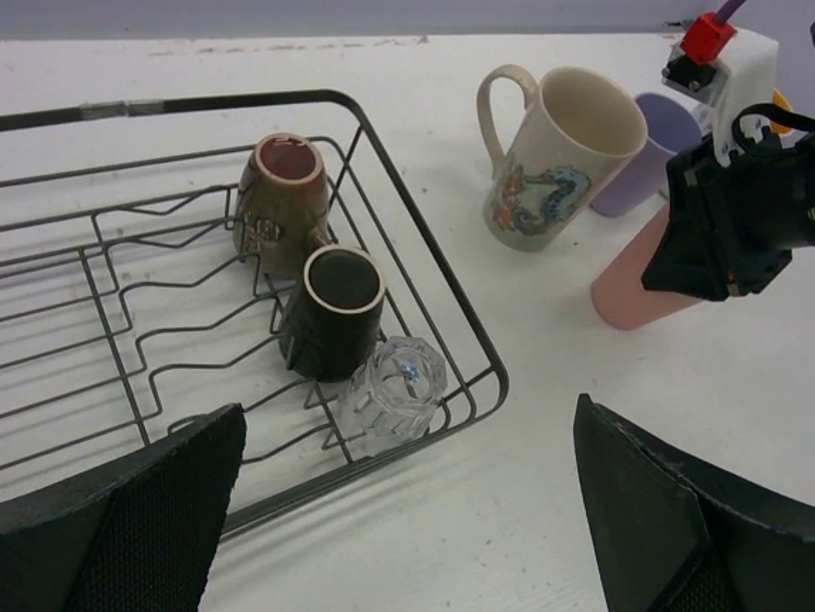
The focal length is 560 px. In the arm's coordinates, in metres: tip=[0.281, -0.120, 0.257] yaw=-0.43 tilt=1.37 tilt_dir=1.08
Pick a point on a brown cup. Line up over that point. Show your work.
Brown cup: at (282, 195)
Where the gripper would land: (313, 567)
Offset right in the picture ≈ -0.051 m
Offset up in the picture ≈ 0.199 m
Picture right, in the arm's axes = (cos(yaw), sin(yaw)) = (cos(-0.43), sin(-0.43)) = (0.909, -0.417)
Picture up, in the arm's axes = (-sin(yaw), cos(yaw)) = (0.417, 0.909)
Move = offset right × picture right + offset up × picture up = -0.051 × (0.909, -0.417) + 0.199 × (0.417, 0.909) = (0.037, 0.202) m
Goal = tip + move = (0.281, -0.120) + (0.037, 0.202) = (0.318, 0.082) m
Length of the move = √(0.037² + 0.202²) = 0.205 m
Lined up before moving (within 0.02 m)? 0.205 ≥ 0.02, so no
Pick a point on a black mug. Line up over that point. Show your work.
Black mug: at (333, 312)
Where the gripper would land: (313, 567)
Offset right in the picture ≈ -0.012 m (measured in the arm's xy plane; from this camera angle, the point appears right of the landing spot)
Offset up in the picture ≈ 0.122 m
Picture right, in the arm's axes = (cos(yaw), sin(yaw)) = (cos(-0.43), sin(-0.43)) = (0.909, -0.417)
Picture up, in the arm's axes = (-sin(yaw), cos(yaw)) = (0.417, 0.909)
Move = offset right × picture right + offset up × picture up = -0.012 × (0.909, -0.417) + 0.122 × (0.417, 0.909) = (0.040, 0.116) m
Goal = tip + move = (0.281, -0.120) + (0.040, 0.116) = (0.321, -0.004) m
Length of the move = √(0.040² + 0.116²) = 0.123 m
Lined up before moving (within 0.02 m)? 0.123 ≥ 0.02, so no
